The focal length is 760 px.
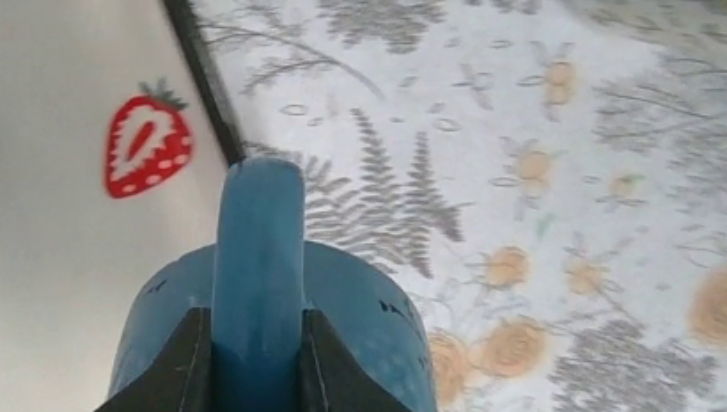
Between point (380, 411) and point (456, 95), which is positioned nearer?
point (380, 411)

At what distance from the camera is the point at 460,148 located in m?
0.30

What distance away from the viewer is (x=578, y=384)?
0.35 m

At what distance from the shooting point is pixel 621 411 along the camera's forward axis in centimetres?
36.7

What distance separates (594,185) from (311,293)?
19.0 cm

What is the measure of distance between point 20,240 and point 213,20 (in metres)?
0.10

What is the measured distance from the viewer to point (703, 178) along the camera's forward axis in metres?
0.34

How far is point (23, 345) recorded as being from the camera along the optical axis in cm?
27.2

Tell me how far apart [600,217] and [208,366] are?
0.25m

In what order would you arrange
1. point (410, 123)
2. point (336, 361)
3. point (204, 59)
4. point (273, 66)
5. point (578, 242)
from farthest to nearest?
1. point (578, 242)
2. point (410, 123)
3. point (273, 66)
4. point (204, 59)
5. point (336, 361)

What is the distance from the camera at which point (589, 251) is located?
33.3 centimetres

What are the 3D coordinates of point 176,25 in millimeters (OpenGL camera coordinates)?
(-60, 58, -240)

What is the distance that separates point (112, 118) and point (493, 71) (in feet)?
0.47

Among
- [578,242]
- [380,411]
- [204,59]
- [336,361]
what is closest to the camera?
[380,411]

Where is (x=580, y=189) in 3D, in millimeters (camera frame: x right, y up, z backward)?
(87, 7, -323)

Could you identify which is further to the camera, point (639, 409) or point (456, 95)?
point (639, 409)

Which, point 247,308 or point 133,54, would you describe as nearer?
point 247,308

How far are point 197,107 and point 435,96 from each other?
3.55 inches

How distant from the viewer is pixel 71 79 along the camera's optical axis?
9.77 inches

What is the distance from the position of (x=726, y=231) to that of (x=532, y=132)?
10.8cm

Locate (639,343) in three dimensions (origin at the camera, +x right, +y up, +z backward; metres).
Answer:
(0.122, -0.062, -0.357)

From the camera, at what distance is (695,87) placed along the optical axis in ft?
1.06

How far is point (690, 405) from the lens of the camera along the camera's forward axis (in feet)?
1.24
